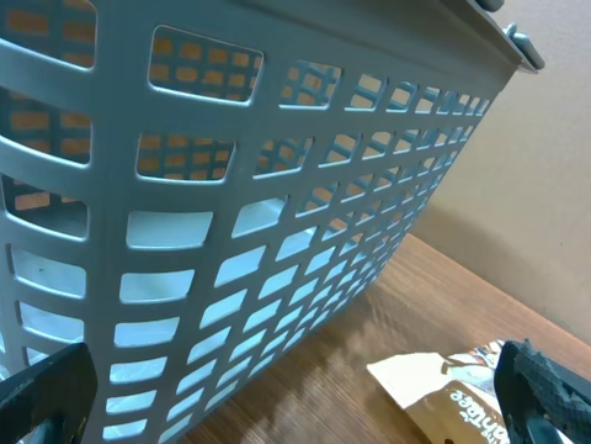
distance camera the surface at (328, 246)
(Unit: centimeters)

21 cm

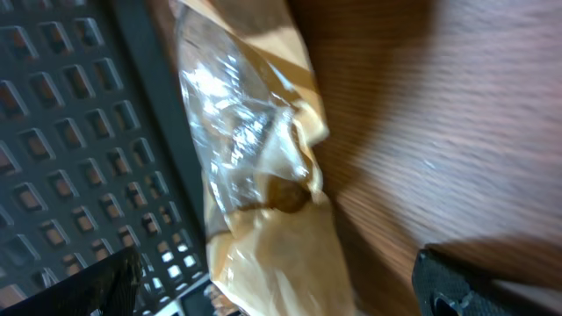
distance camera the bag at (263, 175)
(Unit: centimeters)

11 cm

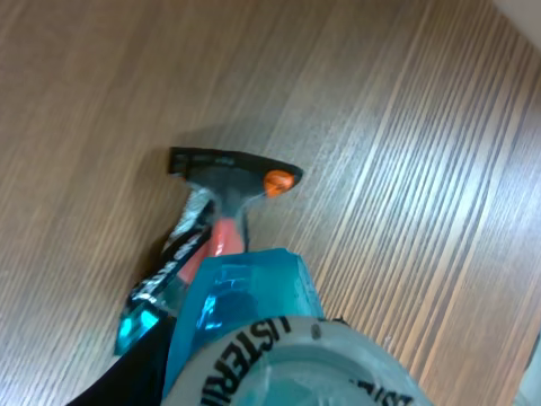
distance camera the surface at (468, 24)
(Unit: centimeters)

29 cm

